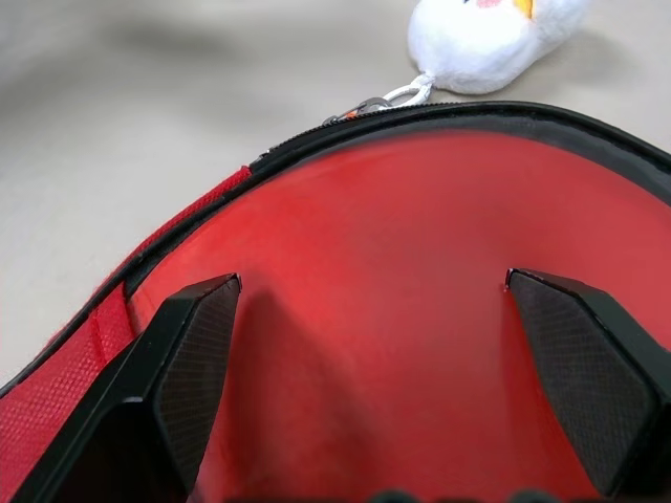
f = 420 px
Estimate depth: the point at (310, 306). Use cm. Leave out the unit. 10.4
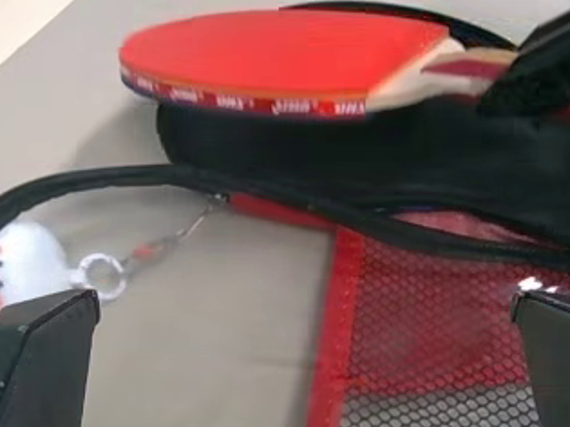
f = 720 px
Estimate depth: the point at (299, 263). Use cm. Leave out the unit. 29.7
